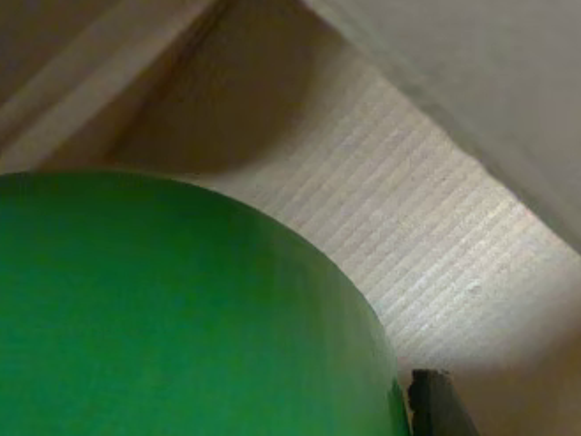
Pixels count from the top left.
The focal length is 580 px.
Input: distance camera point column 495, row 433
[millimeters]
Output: 172 millimeters, roughly.
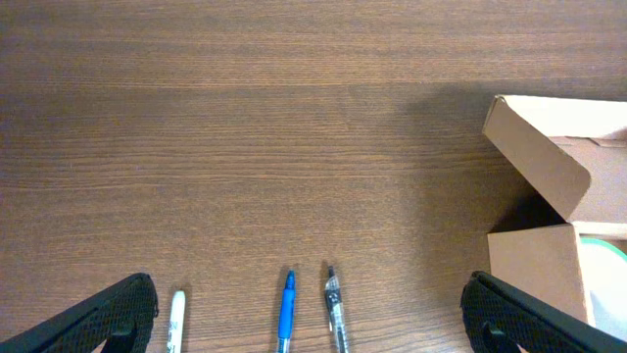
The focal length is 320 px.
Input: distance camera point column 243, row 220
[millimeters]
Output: 308 millimeters, roughly.
